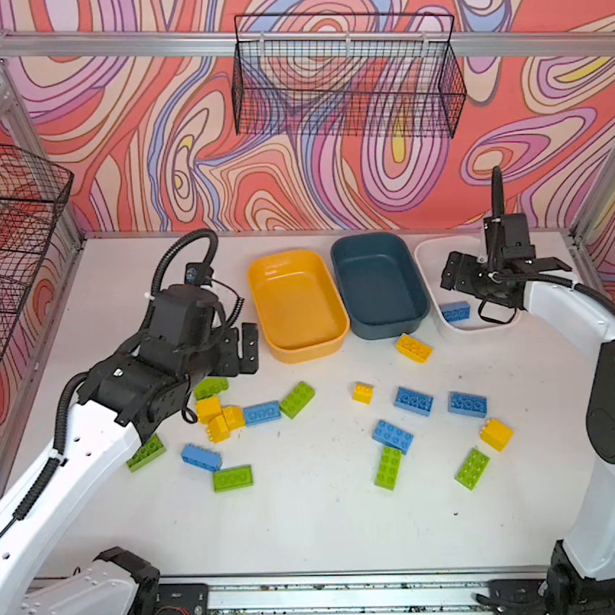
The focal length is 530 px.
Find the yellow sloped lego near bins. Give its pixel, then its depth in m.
(411, 347), 1.025 m
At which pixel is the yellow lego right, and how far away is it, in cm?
(495, 434), 90.9 cm
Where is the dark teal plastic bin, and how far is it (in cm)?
(384, 275), 114.3 cm
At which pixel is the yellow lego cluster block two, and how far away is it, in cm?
(231, 419), 91.8 cm
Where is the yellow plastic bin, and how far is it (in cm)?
(303, 311), 110.1 cm
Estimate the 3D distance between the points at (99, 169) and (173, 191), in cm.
16.0
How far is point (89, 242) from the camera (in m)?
1.259
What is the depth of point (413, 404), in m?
0.950
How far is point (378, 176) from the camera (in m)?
1.181
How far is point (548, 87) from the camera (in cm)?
103.0
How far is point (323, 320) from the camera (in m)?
1.074
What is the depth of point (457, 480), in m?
0.871
